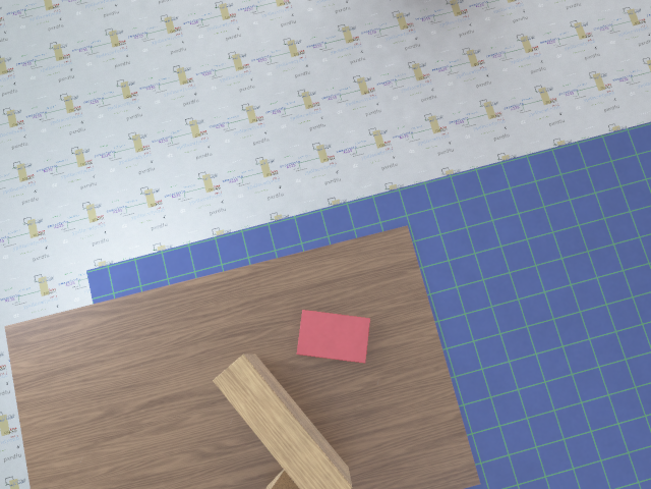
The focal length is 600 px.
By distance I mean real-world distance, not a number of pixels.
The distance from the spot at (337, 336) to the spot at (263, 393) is 19 centimetres.
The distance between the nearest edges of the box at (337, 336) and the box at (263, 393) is 5 centimetres.
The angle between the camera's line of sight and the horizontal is 80 deg.
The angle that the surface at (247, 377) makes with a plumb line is 90 deg.
